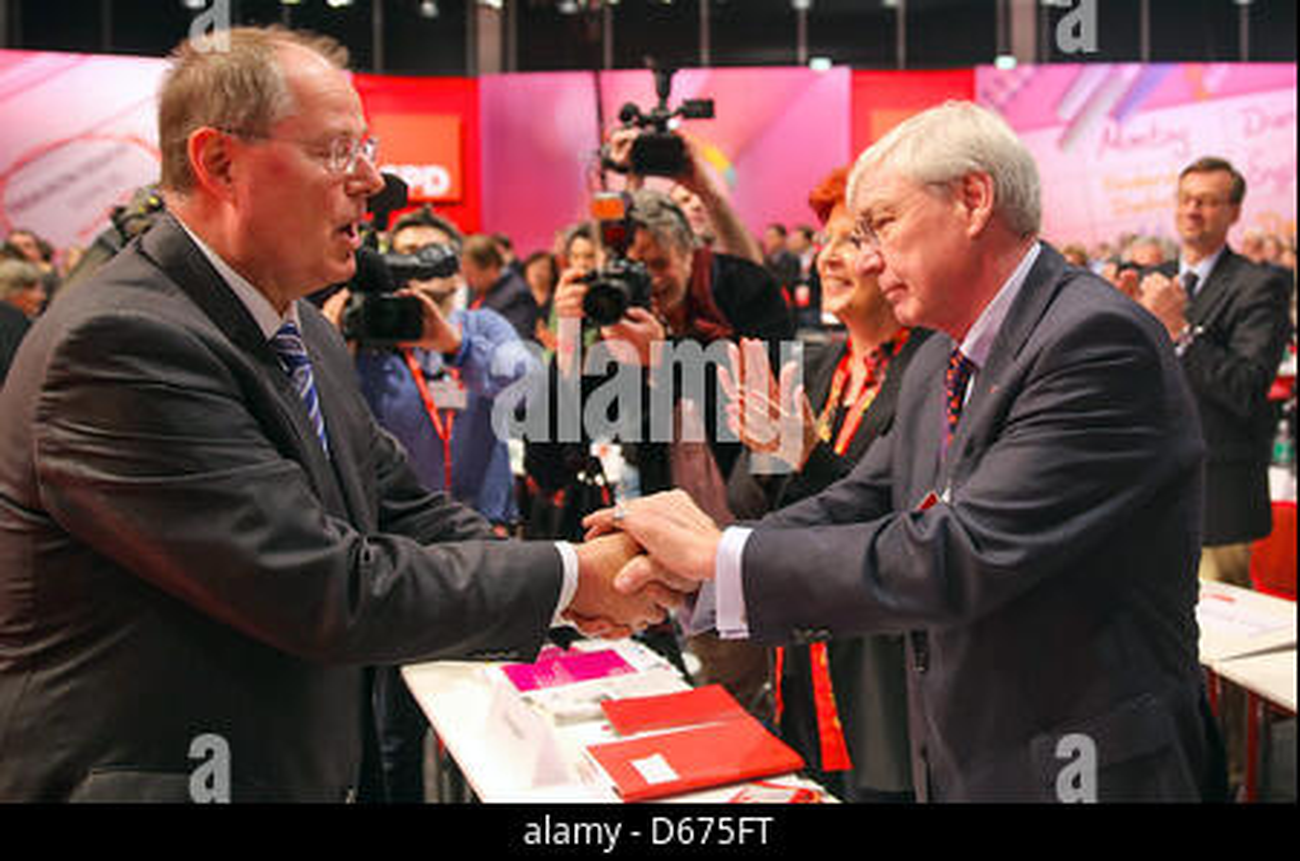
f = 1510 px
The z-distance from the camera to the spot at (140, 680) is 5.0 feet.
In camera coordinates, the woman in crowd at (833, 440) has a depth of 6.2 feet.
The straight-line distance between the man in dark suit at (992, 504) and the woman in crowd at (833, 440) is 1.2 feet.
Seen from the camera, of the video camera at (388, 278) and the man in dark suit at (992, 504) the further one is the video camera.
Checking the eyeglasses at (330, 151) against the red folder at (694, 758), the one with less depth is the eyeglasses.
